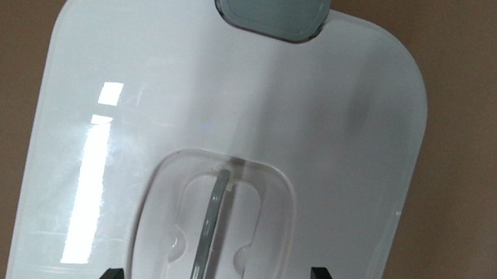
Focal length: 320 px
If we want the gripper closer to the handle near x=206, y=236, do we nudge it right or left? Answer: left
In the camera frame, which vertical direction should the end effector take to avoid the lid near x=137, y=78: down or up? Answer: down
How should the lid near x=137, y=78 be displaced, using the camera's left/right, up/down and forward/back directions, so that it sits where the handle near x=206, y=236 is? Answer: right by 0.046 metres, down by 0.110 metres, forward by 0.008 metres
